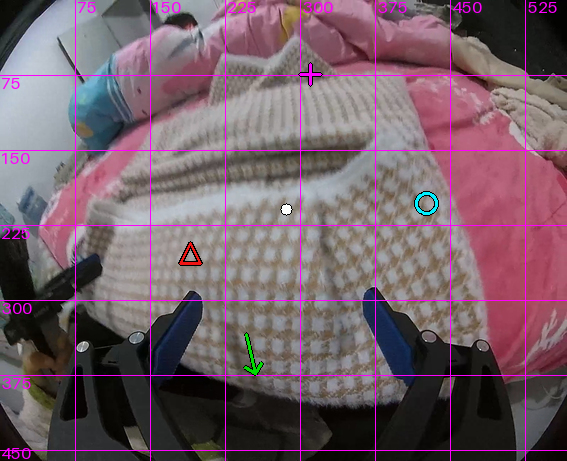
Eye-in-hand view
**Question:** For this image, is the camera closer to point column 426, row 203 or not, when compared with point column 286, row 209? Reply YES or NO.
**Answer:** YES.

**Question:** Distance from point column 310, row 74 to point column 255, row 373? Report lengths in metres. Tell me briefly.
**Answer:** I'd say 0.390m.

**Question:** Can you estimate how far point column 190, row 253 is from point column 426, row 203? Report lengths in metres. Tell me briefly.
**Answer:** About 0.179m apart.

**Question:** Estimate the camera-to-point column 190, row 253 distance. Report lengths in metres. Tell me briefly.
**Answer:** The camera is 0.164m from point column 190, row 253.

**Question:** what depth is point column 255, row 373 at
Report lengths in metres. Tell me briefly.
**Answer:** Looks like 0.118m.

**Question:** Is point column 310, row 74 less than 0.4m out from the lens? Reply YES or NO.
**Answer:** YES.

